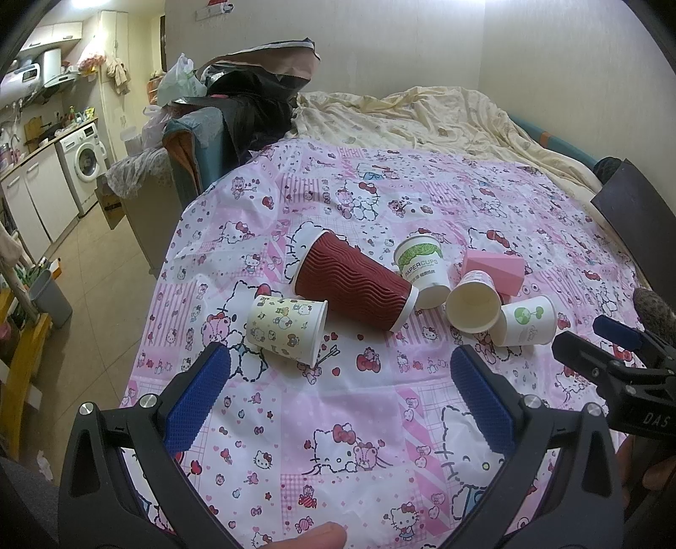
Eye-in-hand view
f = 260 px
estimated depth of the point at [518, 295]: 14 in
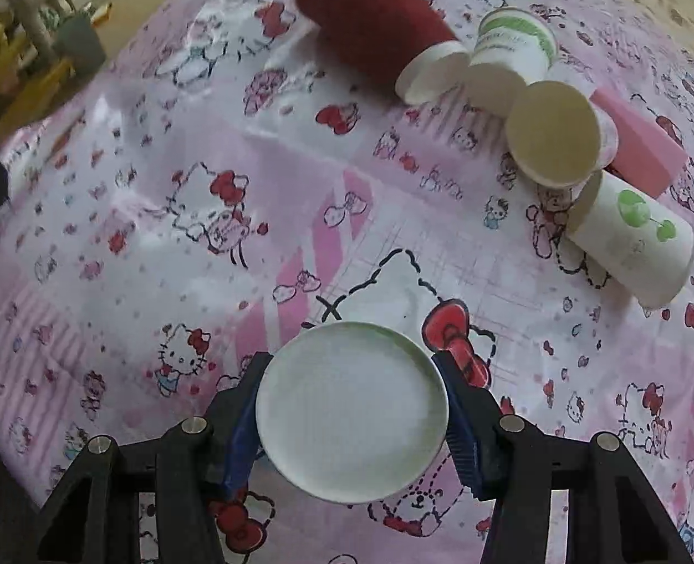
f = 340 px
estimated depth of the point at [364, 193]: 8 in
